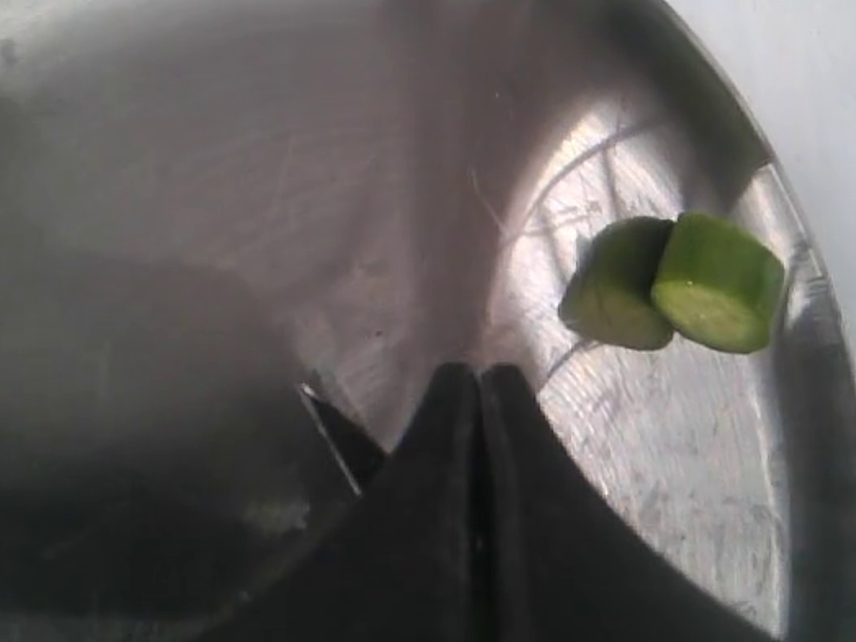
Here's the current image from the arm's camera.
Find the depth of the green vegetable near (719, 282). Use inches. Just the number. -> 6.9
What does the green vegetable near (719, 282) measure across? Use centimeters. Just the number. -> 2.6
